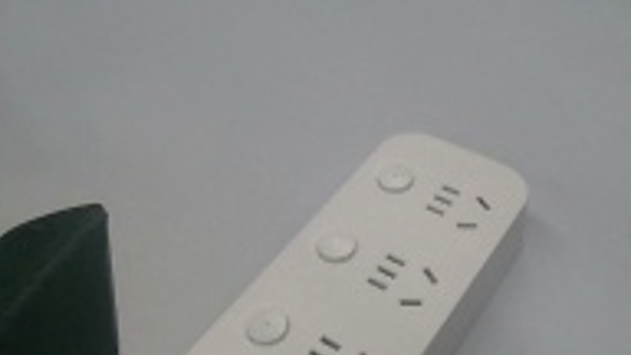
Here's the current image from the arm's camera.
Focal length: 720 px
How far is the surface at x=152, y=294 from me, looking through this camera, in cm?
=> That's 30cm.
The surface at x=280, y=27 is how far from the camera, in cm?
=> About 44cm from the camera.
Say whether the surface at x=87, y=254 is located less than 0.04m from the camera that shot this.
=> no
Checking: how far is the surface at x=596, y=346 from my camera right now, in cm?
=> Depth: 27cm.
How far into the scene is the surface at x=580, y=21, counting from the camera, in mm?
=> It's about 421mm away.
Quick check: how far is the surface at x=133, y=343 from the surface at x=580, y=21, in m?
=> About 0.31m, straight-line.
